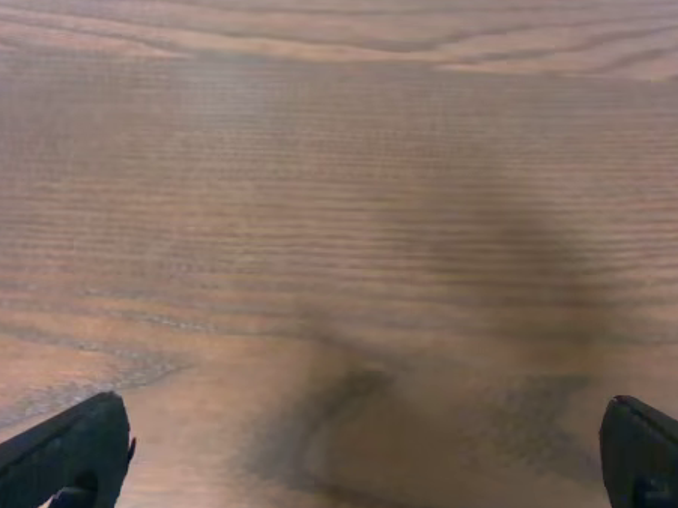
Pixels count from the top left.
Check which of the surface at [451, 241] and the surface at [163, 72] is farther from the camera. Answer: The surface at [163, 72].
What's the z-distance of the surface at [504, 501] from the camera? Answer: 16.8 centimetres.
Is the surface at [241, 254] more distant from the camera than 9 centimetres? Return a boolean. Answer: True
How far is the surface at [87, 75] from where the picture was taken? Answer: 27.4 centimetres.
